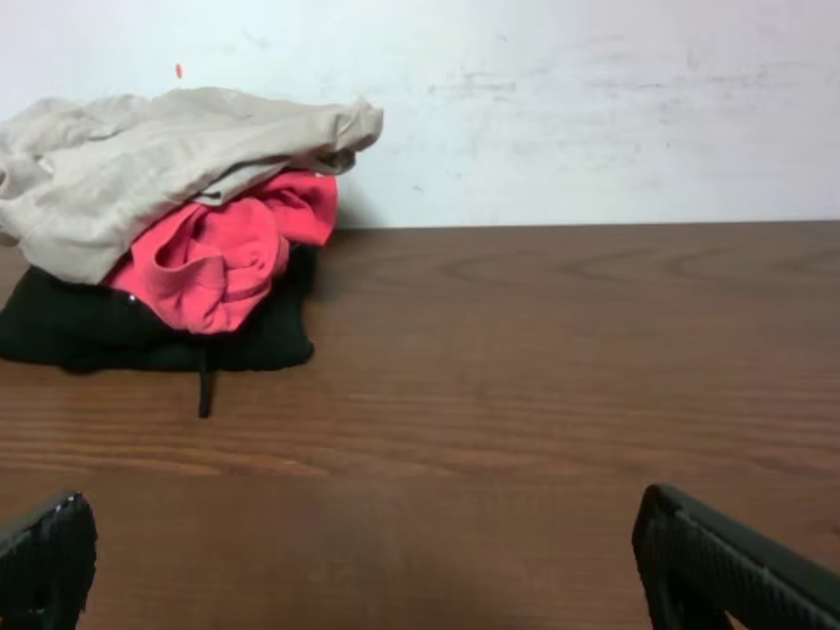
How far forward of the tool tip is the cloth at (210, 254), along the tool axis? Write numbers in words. twenty-six centimetres
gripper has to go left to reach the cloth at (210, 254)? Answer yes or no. yes
